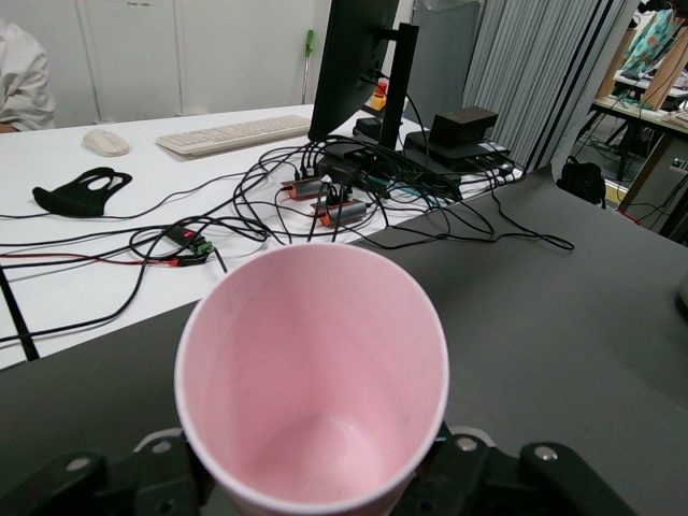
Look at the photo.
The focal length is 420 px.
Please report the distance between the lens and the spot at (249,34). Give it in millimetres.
It's about 2147 mm away.
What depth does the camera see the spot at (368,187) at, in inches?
Maybe 34.8 in.
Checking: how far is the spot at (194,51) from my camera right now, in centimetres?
201.6 cm, roughly.
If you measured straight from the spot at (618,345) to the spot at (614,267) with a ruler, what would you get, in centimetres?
About 25.4 cm, straight-line.
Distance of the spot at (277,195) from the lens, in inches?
33.4 in.
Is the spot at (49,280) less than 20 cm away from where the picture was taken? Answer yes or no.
No.
